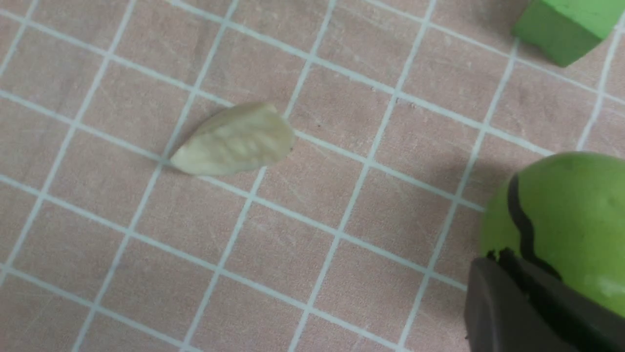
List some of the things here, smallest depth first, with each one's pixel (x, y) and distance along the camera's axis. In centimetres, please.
- green ball: [564, 213]; 15.5 cm
- green block: [565, 31]; 20.6 cm

